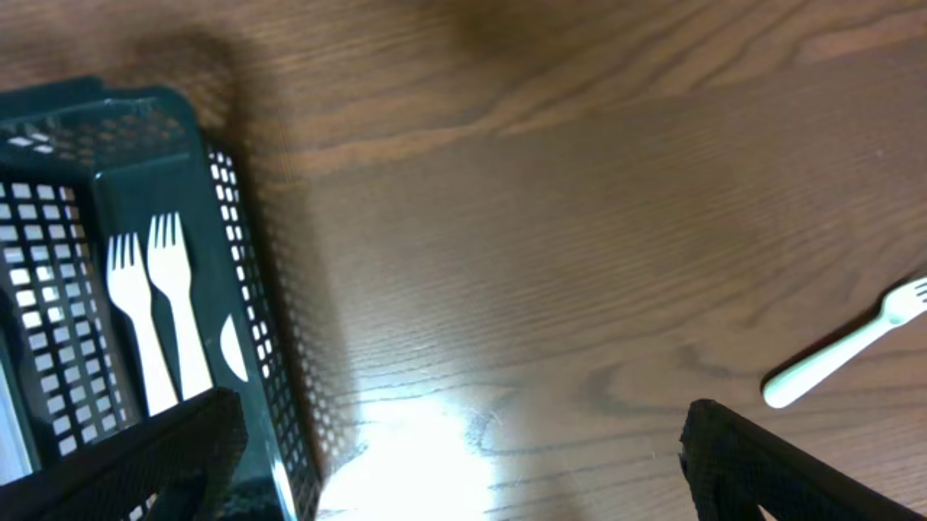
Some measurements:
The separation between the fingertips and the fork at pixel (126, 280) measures 31.2 cm.
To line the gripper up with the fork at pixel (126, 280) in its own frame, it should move 22.4 cm left and 7.2 cm down.
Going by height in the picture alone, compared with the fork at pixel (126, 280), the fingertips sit lower.
